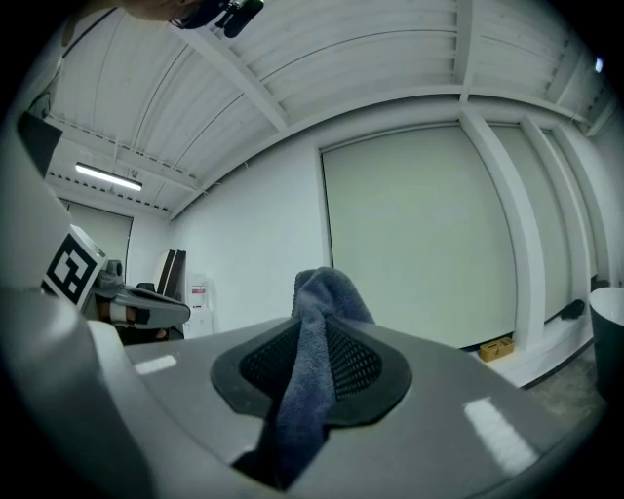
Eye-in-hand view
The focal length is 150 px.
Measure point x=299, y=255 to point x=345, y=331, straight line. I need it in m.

Best guess: 1.074 m.

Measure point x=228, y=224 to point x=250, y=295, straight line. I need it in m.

Best guess: 0.904 m.

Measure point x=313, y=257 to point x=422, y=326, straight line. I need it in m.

Best guess: 0.979 m.

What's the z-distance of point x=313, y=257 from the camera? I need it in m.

Roughly 1.096 m from the viewpoint.

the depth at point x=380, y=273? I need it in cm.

Depth: 105.8 cm.

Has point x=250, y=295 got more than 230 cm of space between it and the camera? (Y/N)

N

